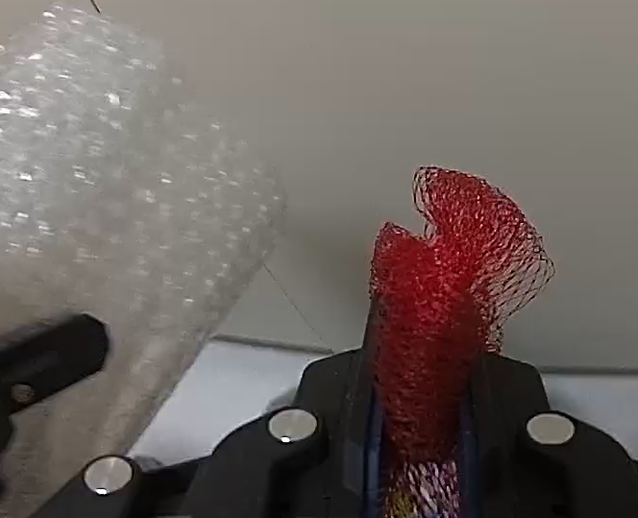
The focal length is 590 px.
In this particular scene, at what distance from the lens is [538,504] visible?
0.073 metres

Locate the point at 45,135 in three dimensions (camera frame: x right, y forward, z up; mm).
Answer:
(-96, 187, 39)

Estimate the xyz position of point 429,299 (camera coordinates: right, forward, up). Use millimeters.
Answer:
(22, 116, -8)

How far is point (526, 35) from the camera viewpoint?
9.16 inches

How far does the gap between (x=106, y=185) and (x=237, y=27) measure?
0.391 ft

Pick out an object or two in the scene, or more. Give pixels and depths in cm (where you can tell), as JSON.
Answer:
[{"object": "red mesh net bag", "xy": [451, 252]}, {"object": "bubble wrap", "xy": [76, 194], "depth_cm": 19.1}]

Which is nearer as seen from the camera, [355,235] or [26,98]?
[26,98]

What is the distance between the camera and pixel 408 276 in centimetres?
12.3

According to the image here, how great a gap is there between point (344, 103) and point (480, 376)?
0.770 ft

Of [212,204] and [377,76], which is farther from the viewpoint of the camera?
[377,76]

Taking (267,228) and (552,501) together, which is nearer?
(552,501)

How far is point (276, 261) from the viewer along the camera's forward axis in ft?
1.674

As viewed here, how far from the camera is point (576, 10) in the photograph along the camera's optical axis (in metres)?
0.212

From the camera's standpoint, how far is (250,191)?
0.243 metres

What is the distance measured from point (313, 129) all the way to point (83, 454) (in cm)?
21.7

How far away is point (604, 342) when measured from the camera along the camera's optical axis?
52.8cm

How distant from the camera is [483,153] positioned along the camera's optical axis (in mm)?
315

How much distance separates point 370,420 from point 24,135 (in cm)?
15.9
